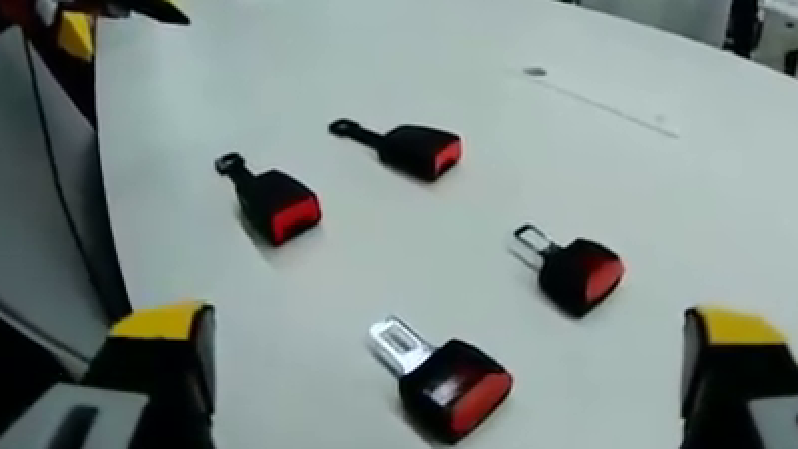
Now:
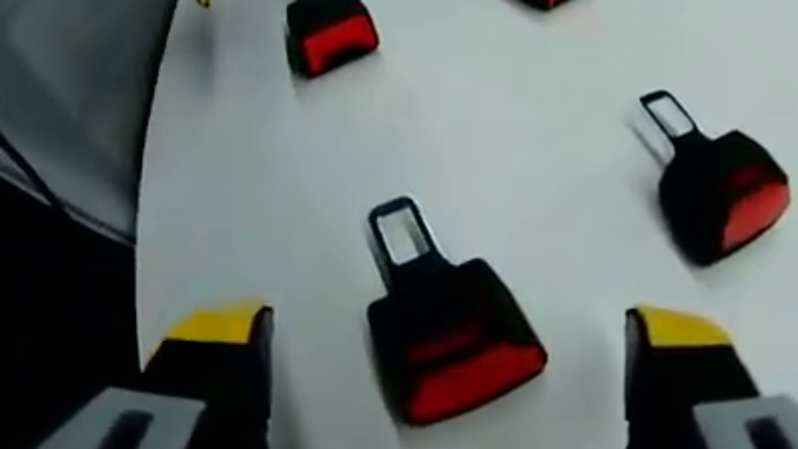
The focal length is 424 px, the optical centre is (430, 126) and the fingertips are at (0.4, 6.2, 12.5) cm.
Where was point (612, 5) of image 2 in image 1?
[476, 169]
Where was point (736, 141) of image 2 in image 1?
[581, 244]
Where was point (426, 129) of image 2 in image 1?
[376, 273]
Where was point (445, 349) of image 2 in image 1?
[454, 390]
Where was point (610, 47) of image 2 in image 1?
[482, 201]
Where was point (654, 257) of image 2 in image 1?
[547, 319]
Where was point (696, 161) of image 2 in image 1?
[559, 260]
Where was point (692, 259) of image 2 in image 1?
[571, 314]
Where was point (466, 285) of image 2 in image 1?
[452, 353]
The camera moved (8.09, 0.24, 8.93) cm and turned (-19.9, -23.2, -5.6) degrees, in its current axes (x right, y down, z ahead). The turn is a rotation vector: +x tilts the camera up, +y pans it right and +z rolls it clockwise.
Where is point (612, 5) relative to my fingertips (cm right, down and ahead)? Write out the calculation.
In image 1: (476, 169)
Lens distortion: too large to triangulate
Estimated depth ≈ 26.7 cm
Right of the camera ≈ 12.7 cm
Down from the camera ≈ -8.4 cm
From the fingertips = (right, down, depth) - fingertips = (12.7, -8.4, 26.7) - (0.4, 6.2, 12.5) = (12.3, -14.6, 14.2) cm
Between the fingers? no
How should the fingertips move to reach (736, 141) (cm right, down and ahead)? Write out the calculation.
In image 1: (581, 244)
Lens distortion: too large to triangulate
Estimated depth ≈ 14.7 cm
Right of the camera ≈ 13.1 cm
Down from the camera ≈ 0.7 cm
From the fingertips = (right, down, depth) - fingertips = (13.1, 0.7, 14.7) - (0.4, 6.2, 12.5) = (12.7, -5.5, 2.2) cm
Between the fingers? no
